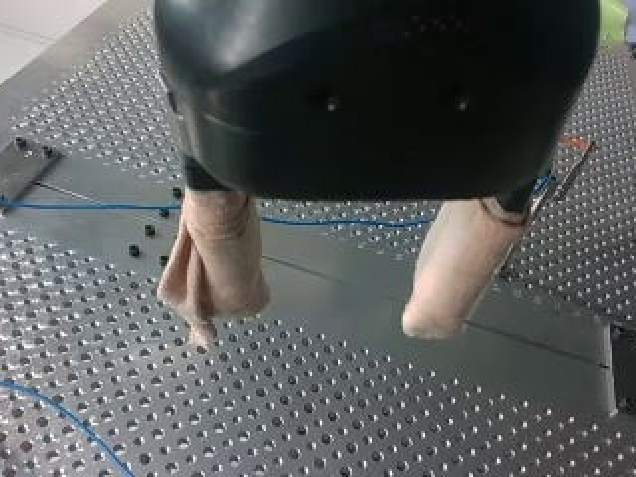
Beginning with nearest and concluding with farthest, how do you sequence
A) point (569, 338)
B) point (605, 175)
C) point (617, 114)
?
1. point (569, 338)
2. point (605, 175)
3. point (617, 114)

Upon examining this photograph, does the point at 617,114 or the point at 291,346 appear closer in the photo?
the point at 291,346

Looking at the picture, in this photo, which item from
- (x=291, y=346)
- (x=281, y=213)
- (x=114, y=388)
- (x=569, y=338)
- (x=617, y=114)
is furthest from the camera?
(x=617, y=114)

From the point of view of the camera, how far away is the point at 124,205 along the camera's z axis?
1.916 feet

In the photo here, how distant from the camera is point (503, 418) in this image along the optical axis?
1.628 ft

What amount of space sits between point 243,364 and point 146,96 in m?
0.390

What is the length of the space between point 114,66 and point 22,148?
0.189 meters

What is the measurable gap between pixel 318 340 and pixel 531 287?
0.233 m

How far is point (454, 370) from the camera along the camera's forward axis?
1.710 ft

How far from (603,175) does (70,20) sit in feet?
5.461

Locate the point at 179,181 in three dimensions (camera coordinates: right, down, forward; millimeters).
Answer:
(-145, -59, 634)

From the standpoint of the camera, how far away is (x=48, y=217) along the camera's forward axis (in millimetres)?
569

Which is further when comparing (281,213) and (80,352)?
(281,213)

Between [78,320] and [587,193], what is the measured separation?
1.909 ft

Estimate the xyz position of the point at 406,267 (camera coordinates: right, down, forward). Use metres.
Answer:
(0.088, 0.029, 0.599)

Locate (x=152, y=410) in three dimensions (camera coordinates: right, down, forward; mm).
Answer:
(-125, 130, 451)

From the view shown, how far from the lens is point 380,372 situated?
0.508m

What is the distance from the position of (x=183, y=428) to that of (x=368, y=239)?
269 mm

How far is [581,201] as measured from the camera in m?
0.718

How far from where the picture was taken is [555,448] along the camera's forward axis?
48.5 centimetres

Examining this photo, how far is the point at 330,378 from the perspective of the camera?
0.496 metres

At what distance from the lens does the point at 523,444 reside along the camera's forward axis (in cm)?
48.2

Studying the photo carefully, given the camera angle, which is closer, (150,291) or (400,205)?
(150,291)
